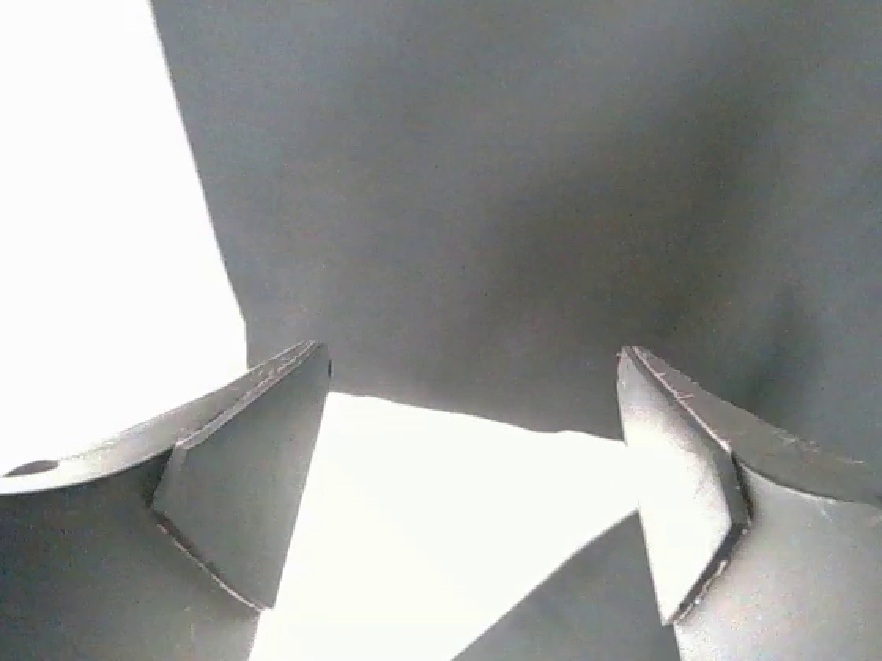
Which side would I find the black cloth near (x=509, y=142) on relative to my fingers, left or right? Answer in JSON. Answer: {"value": "right"}
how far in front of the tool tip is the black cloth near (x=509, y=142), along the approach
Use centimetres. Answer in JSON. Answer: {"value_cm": 13.2}
